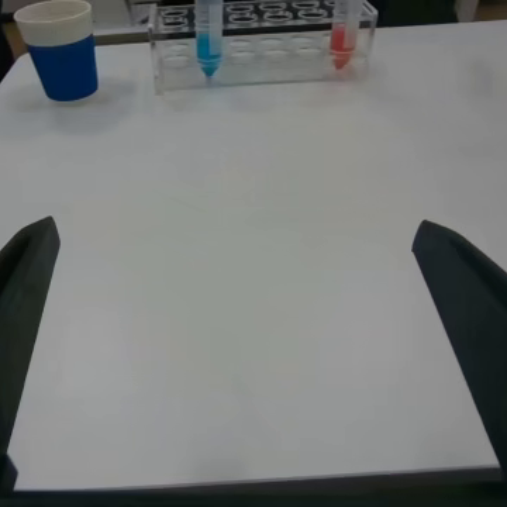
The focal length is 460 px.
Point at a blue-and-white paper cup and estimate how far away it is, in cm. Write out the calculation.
Location: (65, 57)
Opposite edges: (30, 53), (93, 47)
Size in pixels = sqrt((93 - 30)**2 + (53 - 47)**2) = 63 px
Physical size ~ 6.4 cm
Distance = focal length * physical size / size in pixels = 460 * 6.4 / 63 = 46.7 cm
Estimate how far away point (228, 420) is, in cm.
23.1
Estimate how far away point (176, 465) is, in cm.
21.6
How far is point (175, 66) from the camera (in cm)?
50.4
